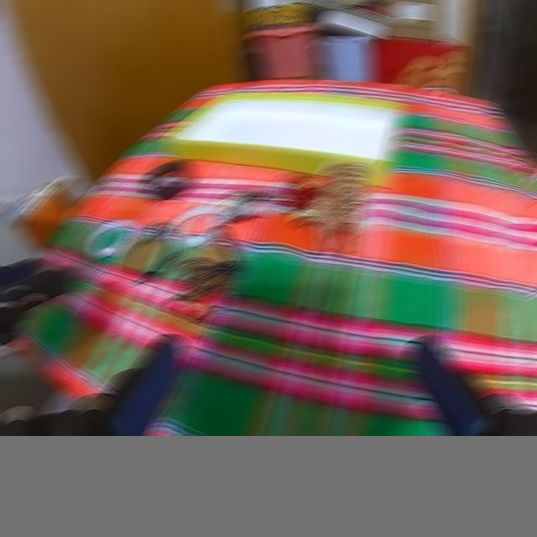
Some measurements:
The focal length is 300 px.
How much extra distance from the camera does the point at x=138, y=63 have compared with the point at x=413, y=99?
37.6 centimetres
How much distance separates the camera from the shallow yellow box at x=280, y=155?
31.5 centimetres
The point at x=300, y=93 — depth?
50.4 centimetres
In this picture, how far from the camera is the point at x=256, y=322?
20.7 centimetres
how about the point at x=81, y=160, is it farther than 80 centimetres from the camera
Yes
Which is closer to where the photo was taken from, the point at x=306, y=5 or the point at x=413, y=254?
The point at x=413, y=254
